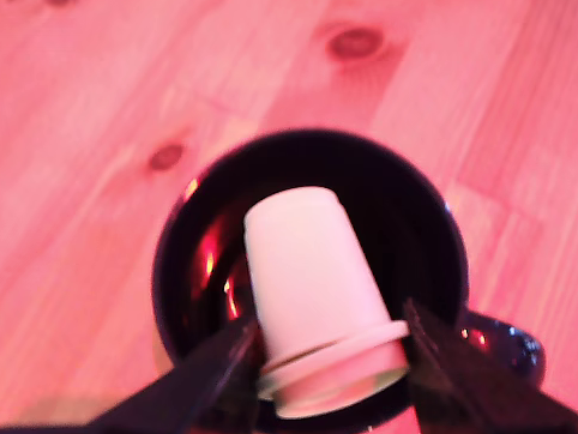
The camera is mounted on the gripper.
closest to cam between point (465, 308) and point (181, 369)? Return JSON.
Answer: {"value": "point (181, 369)"}
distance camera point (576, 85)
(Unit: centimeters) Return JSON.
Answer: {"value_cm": 26.6}
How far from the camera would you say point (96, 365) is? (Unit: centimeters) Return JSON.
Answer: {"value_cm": 22.3}
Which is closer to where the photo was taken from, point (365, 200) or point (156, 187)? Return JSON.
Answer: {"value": "point (365, 200)"}
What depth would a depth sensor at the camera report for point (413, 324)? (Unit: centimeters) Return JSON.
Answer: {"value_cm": 11.6}
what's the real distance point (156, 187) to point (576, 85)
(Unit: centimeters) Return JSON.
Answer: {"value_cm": 20.9}
